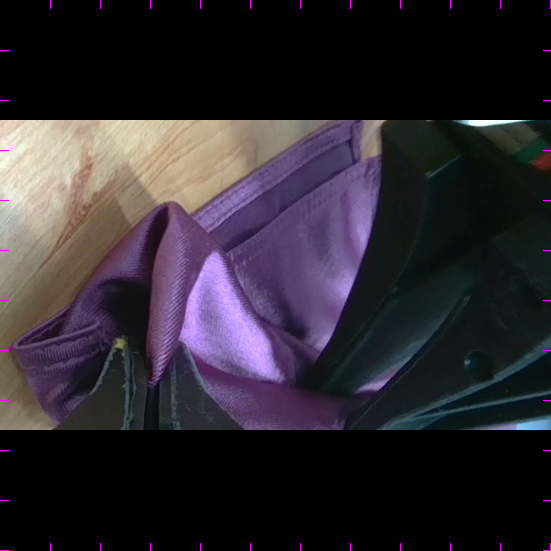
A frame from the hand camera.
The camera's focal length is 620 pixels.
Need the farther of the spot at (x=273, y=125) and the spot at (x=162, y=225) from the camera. That would be the spot at (x=273, y=125).
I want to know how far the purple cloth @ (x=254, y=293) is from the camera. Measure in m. The purple cloth @ (x=254, y=293) sits about 0.202 m away.
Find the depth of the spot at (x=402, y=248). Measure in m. 0.179 m, roughly.
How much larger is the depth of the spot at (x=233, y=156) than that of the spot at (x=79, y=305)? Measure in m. About 0.045 m further away.
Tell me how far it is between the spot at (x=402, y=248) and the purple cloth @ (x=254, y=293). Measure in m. About 0.049 m.
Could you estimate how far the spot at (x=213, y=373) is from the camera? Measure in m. I'd estimate 0.178 m.
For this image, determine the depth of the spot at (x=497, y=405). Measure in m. About 0.205 m from the camera.
